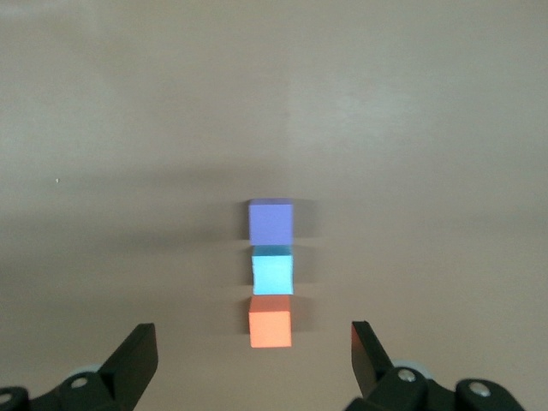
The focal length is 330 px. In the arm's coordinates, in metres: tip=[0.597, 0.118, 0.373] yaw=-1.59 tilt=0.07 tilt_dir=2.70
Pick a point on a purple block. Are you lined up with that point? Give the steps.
Purple block: pixel (271, 214)
Where the gripper would land: (272, 209)
Offset right in the image: about -0.002 m
Offset up in the image: about -0.007 m
Image right, in the arm's axes = (cos(yaw), sin(yaw)) = (cos(-1.59), sin(-1.59)) = (-0.019, -1.000)
Image up, in the arm's axes = (-sin(yaw), cos(yaw)) = (1.000, -0.019)
Move = offset right * image right + offset up * image up = -0.002 * (-0.019, -1.000) + (-0.007) * (1.000, -0.019) = (-0.007, 0.002) m
Target = tip + move = (0.597, 0.118) + (-0.007, 0.002) = (0.590, 0.120) m
Distance to move = sqrt((-0.007)^2 + 0.002^2) = 0.007 m
Lined up (within 0.02 m)? 0.007 < 0.02, so yes
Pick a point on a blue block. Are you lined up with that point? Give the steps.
Blue block: pixel (272, 260)
Where the gripper would land: (272, 209)
Offset right in the image: about -0.001 m
Offset up in the image: about -0.079 m
Image right, in the arm's axes = (cos(yaw), sin(yaw)) = (cos(-1.59), sin(-1.59)) = (-0.019, -1.000)
Image up, in the arm's axes = (-sin(yaw), cos(yaw)) = (1.000, -0.019)
Move = offset right * image right + offset up * image up = -0.001 * (-0.019, -1.000) + (-0.079) * (1.000, -0.019) = (-0.079, 0.003) m
Target = tip + move = (0.597, 0.118) + (-0.079, 0.003) = (0.518, 0.121) m
Distance to move = sqrt((-0.079)^2 + 0.003^2) = 0.079 m
Lined up (within 0.02 m)? 0.079 >= 0.02, so no
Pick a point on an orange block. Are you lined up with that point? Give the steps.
Orange block: pixel (269, 310)
Where the gripper would land: (272, 209)
Offset right in the image: about -0.007 m
Offset up in the image: about -0.160 m
Image right, in the arm's axes = (cos(yaw), sin(yaw)) = (cos(-1.59), sin(-1.59)) = (-0.019, -1.000)
Image up, in the arm's axes = (-sin(yaw), cos(yaw)) = (1.000, -0.019)
Move = offset right * image right + offset up * image up = -0.007 * (-0.019, -1.000) + (-0.160) * (1.000, -0.019) = (-0.160, 0.010) m
Target = tip + move = (0.597, 0.118) + (-0.160, 0.010) = (0.437, 0.128) m
Distance to move = sqrt((-0.160)^2 + 0.010^2) = 0.160 m
Lined up (within 0.02 m)? 0.160 >= 0.02, so no
